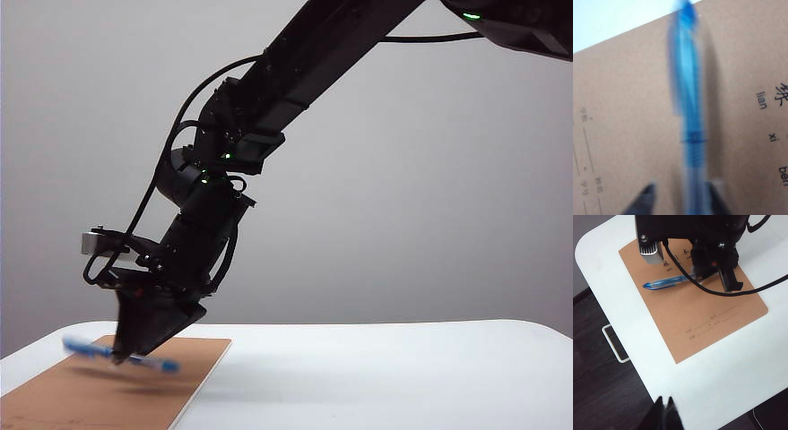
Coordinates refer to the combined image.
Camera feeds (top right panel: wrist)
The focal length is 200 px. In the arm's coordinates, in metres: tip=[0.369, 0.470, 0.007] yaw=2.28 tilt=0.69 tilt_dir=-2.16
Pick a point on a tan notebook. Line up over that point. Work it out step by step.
Tan notebook: pixel (617, 111)
Where the gripper would land: (693, 172)
Offset right in the image ≈ -0.055 m
Offset up in the image ≈ 0.037 m
Image right, in the arm's axes = (cos(yaw), sin(yaw)) = (cos(2.28), sin(2.28)) = (-0.651, 0.759)
Image up, in the arm's axes = (-sin(yaw), cos(yaw)) = (-0.759, -0.651)
Move = offset right * image right + offset up * image up = -0.055 * (-0.651, 0.759) + 0.037 * (-0.759, -0.651) = (0.008, -0.066) m
New position = tip + move = (0.369, 0.470) + (0.008, -0.066) = (0.377, 0.404) m
Length of the move = sqrt(0.008^2 + (-0.066)^2) = 0.066 m
Lined up before the move (within 0.02 m)? 0.066 >= 0.02, so no
